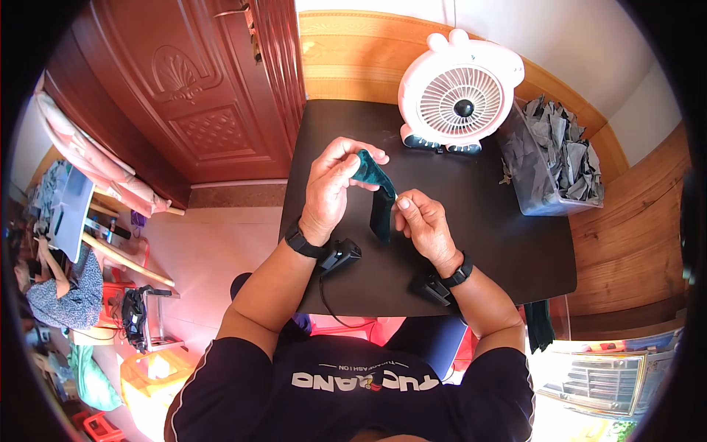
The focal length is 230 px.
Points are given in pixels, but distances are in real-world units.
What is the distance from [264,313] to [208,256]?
101.6 centimetres

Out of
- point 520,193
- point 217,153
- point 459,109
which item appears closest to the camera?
point 459,109

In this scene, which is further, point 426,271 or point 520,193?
point 520,193

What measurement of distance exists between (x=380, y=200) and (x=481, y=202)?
1.023ft

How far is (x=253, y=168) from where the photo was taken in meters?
1.124

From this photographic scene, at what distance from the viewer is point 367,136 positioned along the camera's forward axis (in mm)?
470

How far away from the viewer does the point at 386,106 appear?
0.517 m

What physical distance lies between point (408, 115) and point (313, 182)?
0.273 meters

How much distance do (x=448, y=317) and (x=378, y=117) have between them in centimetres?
47.4

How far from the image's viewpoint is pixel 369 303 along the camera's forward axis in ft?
1.260

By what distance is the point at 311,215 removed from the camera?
0.275 m

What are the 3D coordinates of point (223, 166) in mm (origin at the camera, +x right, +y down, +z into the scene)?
(-698, -329, 1066)

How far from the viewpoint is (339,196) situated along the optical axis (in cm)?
26.4

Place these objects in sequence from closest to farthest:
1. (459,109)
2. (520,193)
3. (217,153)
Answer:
(459,109), (520,193), (217,153)

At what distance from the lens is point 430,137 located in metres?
0.444

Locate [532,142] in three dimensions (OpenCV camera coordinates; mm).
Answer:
(412, -190, 362)

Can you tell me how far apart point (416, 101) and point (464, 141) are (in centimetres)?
16.8

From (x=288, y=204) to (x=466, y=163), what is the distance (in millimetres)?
432

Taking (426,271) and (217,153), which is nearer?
(426,271)

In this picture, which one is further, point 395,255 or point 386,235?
point 395,255

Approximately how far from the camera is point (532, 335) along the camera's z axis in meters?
0.496

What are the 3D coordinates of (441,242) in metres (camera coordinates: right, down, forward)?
(0.130, 0.023, 0.305)

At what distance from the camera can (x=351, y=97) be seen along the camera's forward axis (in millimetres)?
506
